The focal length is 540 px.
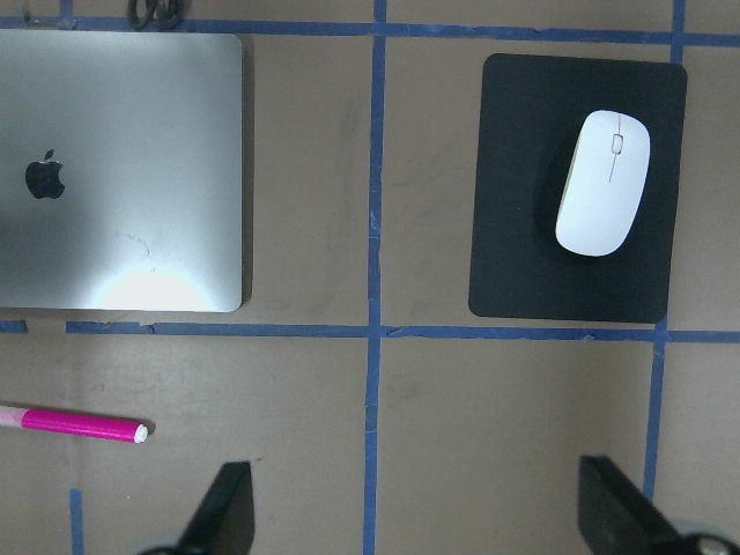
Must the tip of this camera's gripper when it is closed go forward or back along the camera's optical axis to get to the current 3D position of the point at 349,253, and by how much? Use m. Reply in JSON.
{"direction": "forward", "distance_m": 0.275}

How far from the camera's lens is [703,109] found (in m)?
0.43

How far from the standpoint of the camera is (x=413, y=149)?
0.43m

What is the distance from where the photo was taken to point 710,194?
0.44 meters

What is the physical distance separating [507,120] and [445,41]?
0.258 feet

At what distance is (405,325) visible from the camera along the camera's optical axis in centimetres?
44.2

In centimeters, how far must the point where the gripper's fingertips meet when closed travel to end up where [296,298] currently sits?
29.0

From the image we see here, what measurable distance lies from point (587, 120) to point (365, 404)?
28.6 cm

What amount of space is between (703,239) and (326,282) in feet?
1.02

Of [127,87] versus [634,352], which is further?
[634,352]

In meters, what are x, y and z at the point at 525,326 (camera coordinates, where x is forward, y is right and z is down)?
(0.445, 0.127, 0.041)

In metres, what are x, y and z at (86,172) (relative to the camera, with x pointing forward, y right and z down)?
(0.419, -0.224, -0.082)

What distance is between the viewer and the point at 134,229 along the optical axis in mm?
424

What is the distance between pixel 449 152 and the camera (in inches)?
16.93

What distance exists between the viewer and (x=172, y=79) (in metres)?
0.42

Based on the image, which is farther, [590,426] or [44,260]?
[590,426]

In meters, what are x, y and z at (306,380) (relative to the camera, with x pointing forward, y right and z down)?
(0.445, -0.054, 0.086)

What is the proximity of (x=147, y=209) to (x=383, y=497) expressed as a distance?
30.6cm

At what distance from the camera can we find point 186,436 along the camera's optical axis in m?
0.45

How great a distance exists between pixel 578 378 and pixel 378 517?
0.21m

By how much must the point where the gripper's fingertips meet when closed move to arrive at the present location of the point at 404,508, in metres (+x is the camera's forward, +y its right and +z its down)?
(0.297, 0.015, 0.138)

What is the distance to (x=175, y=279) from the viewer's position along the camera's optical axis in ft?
1.41

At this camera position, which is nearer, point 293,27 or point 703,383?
point 293,27

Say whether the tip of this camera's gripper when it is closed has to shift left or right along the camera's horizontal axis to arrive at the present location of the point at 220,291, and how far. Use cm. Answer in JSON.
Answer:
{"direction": "left", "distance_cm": 13.3}

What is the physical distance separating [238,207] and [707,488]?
46.2 centimetres
